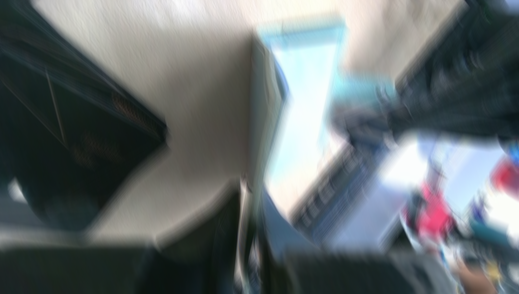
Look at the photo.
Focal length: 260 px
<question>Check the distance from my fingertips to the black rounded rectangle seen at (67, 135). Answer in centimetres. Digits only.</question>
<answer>9</answer>
